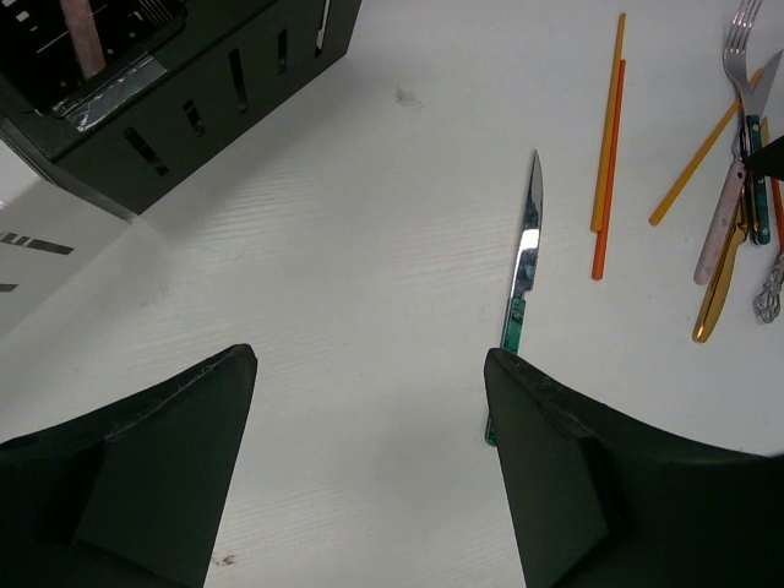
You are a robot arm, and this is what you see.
**Question:** Which way to the gold knife located at x=717, y=293 from the tool tip, left or right?
**Answer:** right

**Question:** In 3D, how far are the fingertips from the orange stick located at x=600, y=254?
**Answer:** 11.9 in

**Question:** How far forward until the jaws are level with the teal-handled knife located at x=527, y=257?
**Answer:** 7.2 in

**Question:** Determine the left-right offset of the teal-handled knife located at x=527, y=257 from the fingertips.
**Answer:** right by 4.5 in

**Question:** find the forward offset of the gold knife located at x=717, y=293 from the fingertips along the tool axis
**Answer:** 7.4 in

